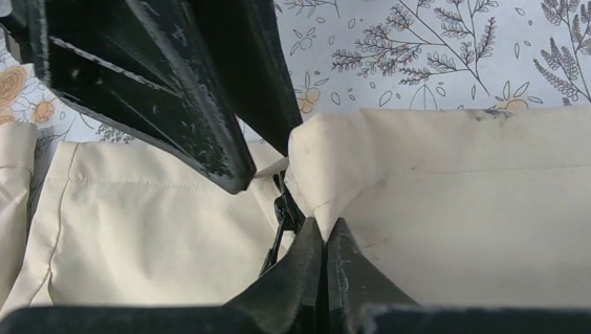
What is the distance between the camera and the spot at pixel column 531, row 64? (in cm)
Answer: 21.3
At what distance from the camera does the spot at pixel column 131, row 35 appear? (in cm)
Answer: 15.6
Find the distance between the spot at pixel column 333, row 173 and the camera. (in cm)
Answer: 14.0
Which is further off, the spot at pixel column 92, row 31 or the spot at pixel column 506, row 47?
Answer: spot at pixel column 506, row 47
